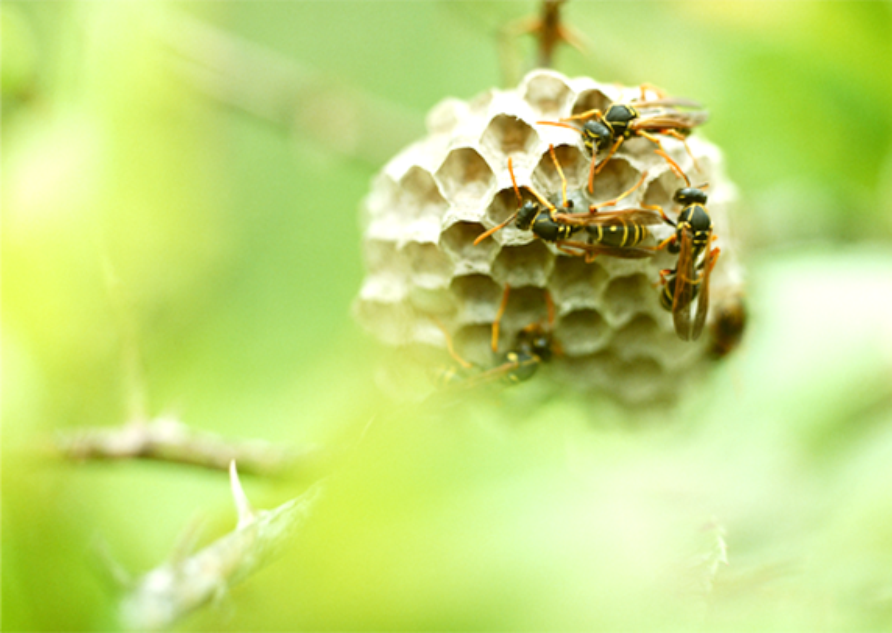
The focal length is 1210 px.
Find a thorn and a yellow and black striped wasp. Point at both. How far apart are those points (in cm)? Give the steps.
Thorn: pixel (240, 498), depth ~ 11.8 cm
Yellow and black striped wasp: pixel (593, 222), depth ~ 15.1 cm
Gap across the image ~ 4.9 cm
Depth gap = 15.1 - 11.8 = 3.3 cm
Straight-line distance = sqrt(gap across the image**2 + depth gap**2) = sqrt(4.9**2 + 3.3**2) = 5.9 cm
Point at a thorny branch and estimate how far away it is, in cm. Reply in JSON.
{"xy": [178, 446], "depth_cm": 15.8}
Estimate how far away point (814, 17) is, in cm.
18.5
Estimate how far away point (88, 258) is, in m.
0.16
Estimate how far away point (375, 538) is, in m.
0.10
